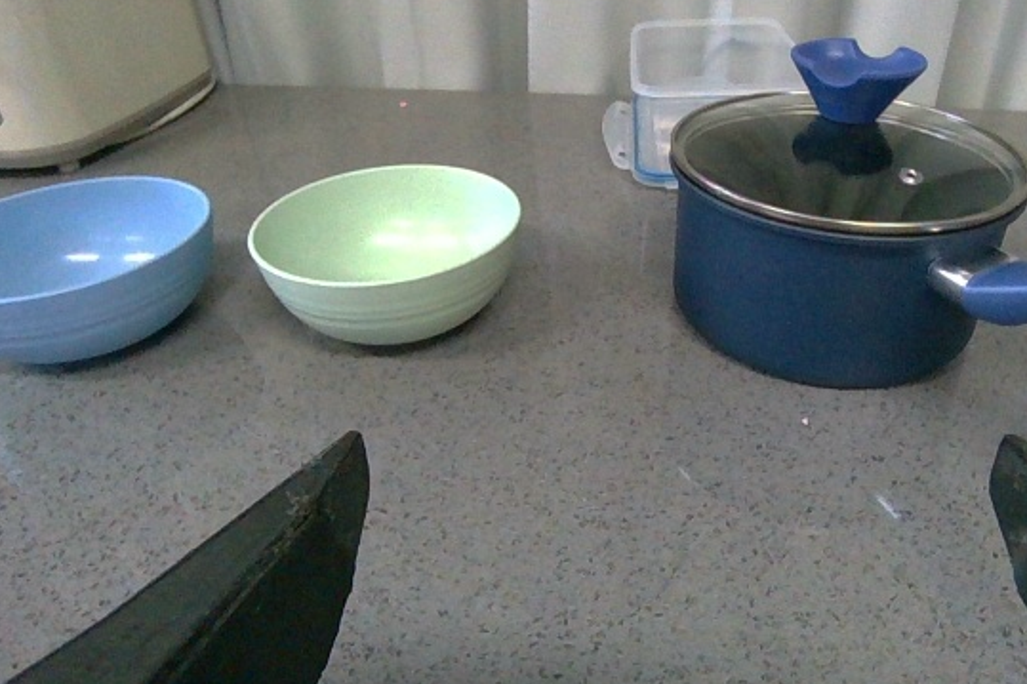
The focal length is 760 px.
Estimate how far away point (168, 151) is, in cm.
62.7
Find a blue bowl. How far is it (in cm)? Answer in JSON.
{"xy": [100, 260], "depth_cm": 42.4}
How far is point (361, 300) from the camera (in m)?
0.331
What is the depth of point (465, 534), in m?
0.278
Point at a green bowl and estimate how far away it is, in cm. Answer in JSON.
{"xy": [387, 254], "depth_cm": 42.7}
